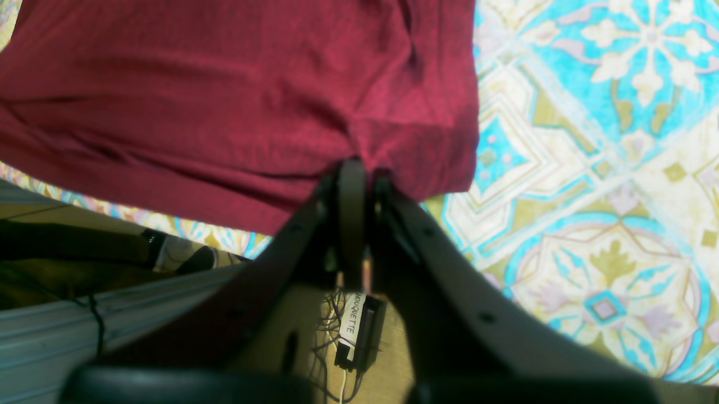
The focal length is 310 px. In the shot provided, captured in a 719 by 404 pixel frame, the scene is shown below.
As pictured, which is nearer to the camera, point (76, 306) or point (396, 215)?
point (396, 215)

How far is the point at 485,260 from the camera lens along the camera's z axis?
0.541ft

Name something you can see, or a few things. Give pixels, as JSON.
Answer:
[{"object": "maroon fabric", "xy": [224, 96]}]

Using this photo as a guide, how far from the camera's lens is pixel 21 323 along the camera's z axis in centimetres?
24.9

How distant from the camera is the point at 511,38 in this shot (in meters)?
0.16

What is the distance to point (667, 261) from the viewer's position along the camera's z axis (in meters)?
0.14

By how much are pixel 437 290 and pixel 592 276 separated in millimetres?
127

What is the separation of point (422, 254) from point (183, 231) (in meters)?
0.22

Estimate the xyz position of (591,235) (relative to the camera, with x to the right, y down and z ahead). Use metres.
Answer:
(0.112, 0.016, 0.147)

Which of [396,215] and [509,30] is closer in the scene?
[396,215]

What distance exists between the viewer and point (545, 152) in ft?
0.51

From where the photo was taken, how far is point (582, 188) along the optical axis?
0.490 feet

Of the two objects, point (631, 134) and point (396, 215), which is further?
point (631, 134)

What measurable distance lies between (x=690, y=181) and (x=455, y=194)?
0.330 feet

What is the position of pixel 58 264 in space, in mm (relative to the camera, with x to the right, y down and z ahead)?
(-813, 166, 820)

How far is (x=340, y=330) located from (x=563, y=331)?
85.1cm

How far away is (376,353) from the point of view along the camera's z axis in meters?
0.93

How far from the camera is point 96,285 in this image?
865mm
